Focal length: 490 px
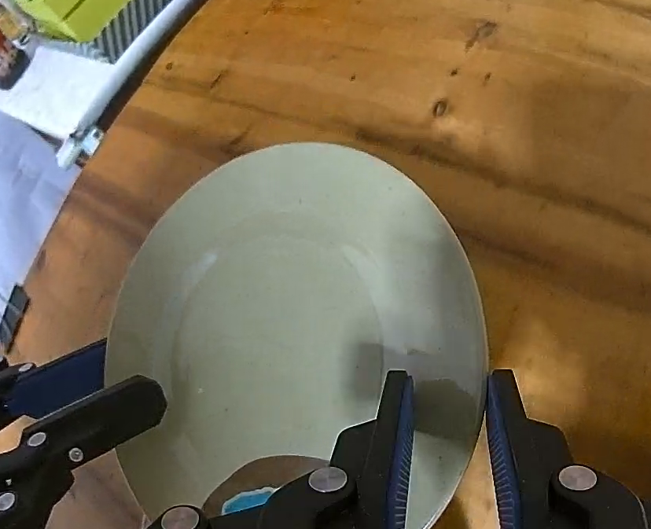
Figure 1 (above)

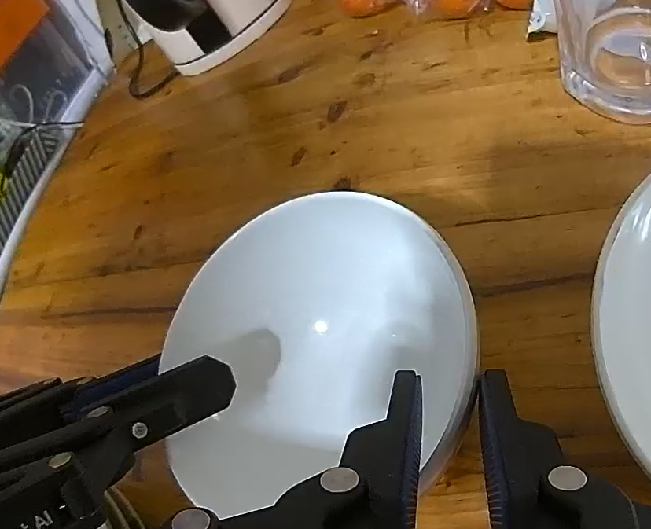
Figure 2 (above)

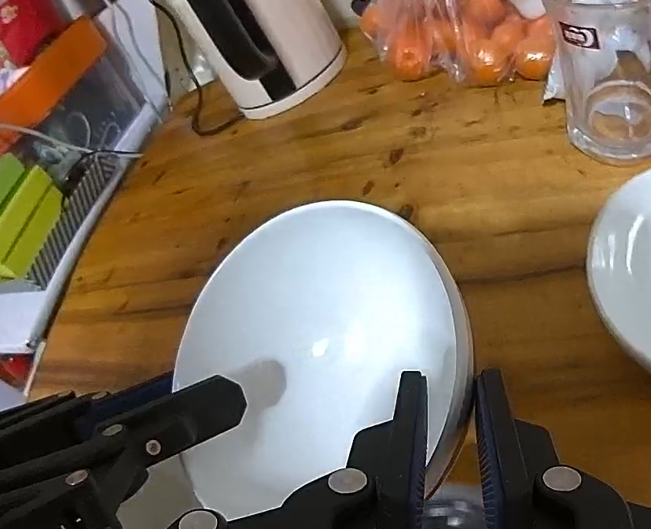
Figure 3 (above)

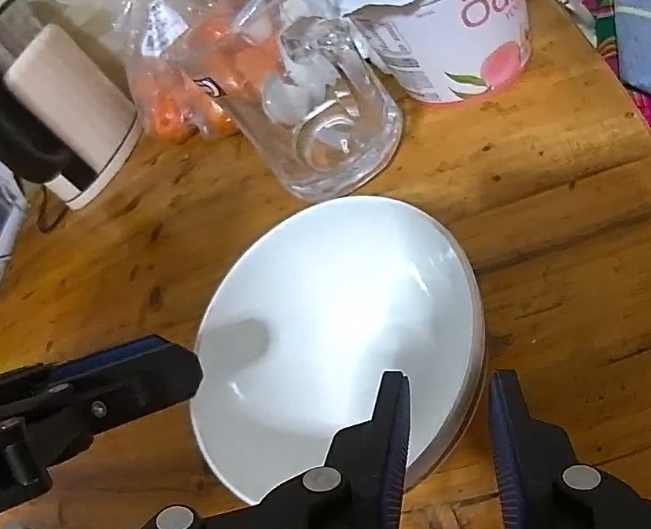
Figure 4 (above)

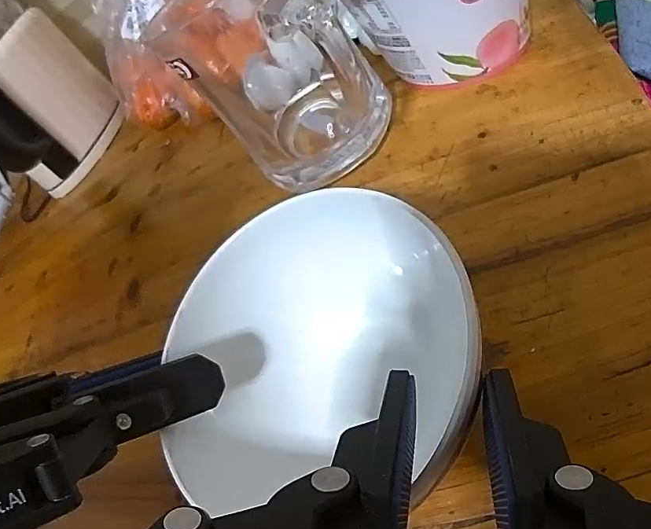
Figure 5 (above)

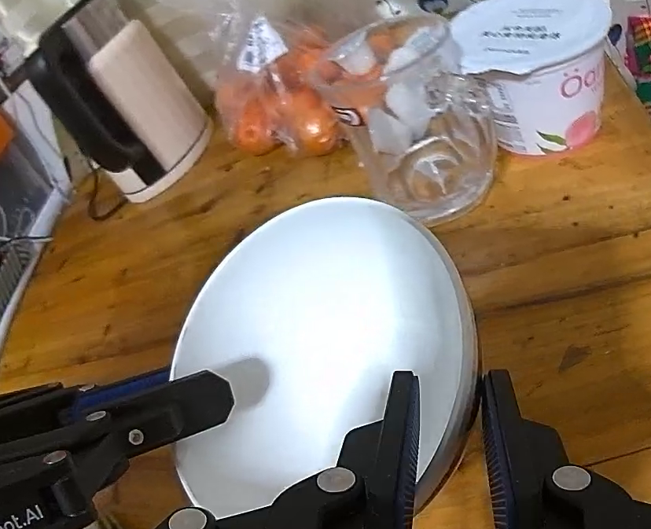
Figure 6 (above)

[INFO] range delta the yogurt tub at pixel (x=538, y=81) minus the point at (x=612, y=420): 2.3 in
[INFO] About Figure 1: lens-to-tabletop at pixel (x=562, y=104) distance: 8.5 in
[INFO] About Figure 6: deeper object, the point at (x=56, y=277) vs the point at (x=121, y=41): the point at (x=56, y=277)
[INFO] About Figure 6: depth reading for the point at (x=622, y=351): 8.0 in
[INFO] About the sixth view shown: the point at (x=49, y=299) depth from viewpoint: 21.8 in
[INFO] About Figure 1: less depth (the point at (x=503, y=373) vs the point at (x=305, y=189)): the point at (x=503, y=373)
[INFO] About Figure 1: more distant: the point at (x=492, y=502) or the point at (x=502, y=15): the point at (x=502, y=15)
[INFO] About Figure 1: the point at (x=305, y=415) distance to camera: 5.8 in
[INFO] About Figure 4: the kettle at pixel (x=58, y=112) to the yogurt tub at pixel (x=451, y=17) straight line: 16.5 in
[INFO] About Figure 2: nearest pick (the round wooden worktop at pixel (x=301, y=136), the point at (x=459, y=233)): the point at (x=459, y=233)
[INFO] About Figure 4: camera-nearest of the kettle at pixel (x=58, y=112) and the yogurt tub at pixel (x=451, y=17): the yogurt tub
